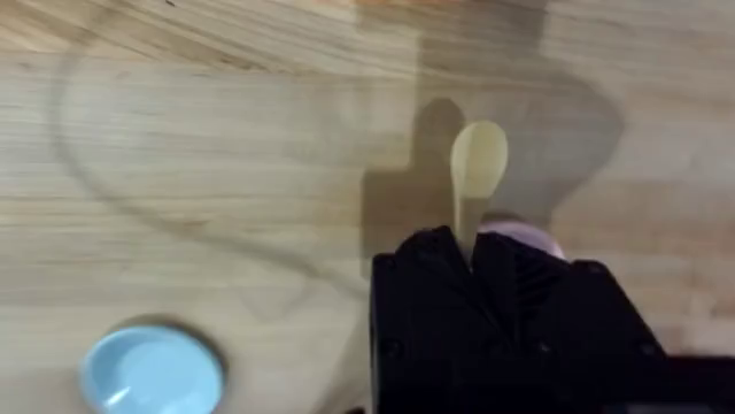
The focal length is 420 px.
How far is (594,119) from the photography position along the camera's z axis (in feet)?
0.721

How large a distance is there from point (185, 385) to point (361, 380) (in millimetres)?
110

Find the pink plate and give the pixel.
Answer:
[523,235]

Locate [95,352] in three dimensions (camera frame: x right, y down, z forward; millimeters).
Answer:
(-155, 81, 241)

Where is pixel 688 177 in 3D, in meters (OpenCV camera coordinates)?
(0.183, -0.019, 0.235)

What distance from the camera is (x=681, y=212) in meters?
0.243

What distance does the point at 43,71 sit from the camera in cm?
19.5

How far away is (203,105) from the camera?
0.672 feet

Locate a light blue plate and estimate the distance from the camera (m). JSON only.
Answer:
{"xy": [152, 368], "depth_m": 0.256}

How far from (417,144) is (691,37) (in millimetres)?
145

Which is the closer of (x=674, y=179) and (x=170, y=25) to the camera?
(x=170, y=25)

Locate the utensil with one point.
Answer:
(477, 173)

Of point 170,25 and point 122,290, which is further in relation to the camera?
point 122,290

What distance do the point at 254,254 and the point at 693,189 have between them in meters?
0.252

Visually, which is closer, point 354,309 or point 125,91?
point 125,91

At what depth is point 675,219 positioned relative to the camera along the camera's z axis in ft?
0.802

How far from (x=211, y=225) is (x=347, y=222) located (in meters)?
0.074

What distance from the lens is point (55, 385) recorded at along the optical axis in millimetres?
261

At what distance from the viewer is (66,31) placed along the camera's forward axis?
0.189 metres

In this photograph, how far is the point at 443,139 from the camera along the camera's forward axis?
21.9 cm
